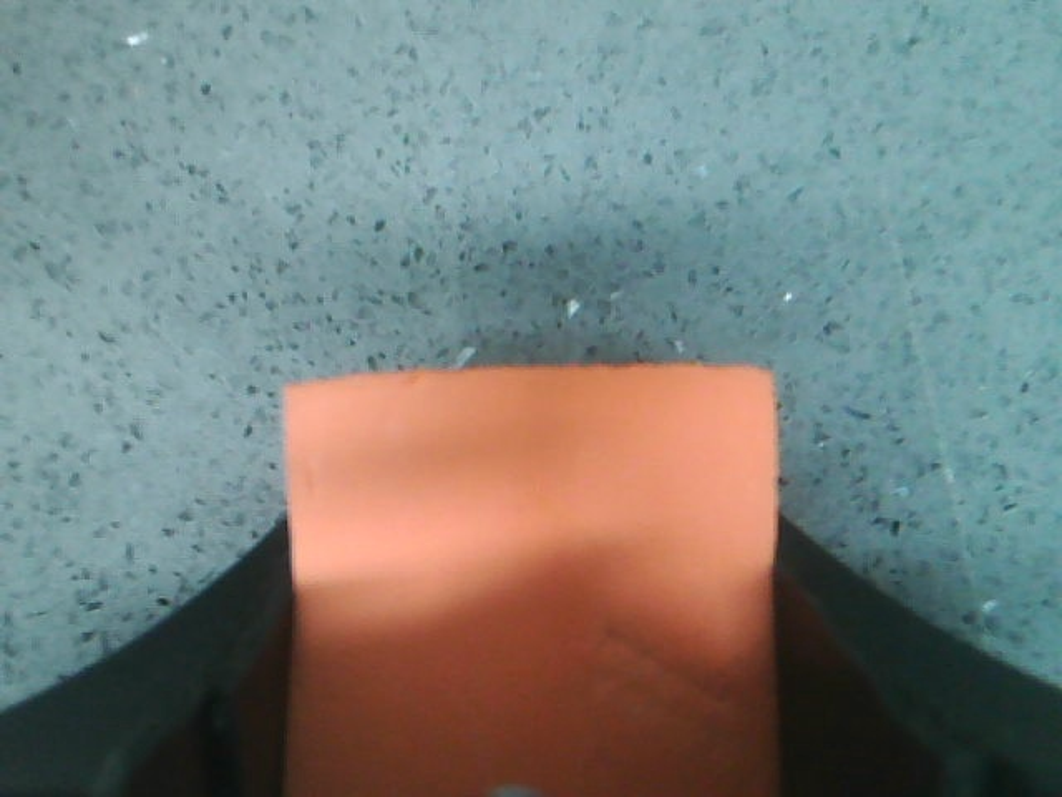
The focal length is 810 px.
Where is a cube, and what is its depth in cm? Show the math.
Location: (531, 500)
Edges: (294, 581), (772, 581)
Size in the image = 772 − 294 = 478 px
Real size ≈ 5.4 cm
Depth = focal length × real size / size in the image = 810 × 5.4 / 478 = 9.2 cm
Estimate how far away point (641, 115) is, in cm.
17.8
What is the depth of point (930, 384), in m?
0.168
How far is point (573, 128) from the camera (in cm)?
17.6
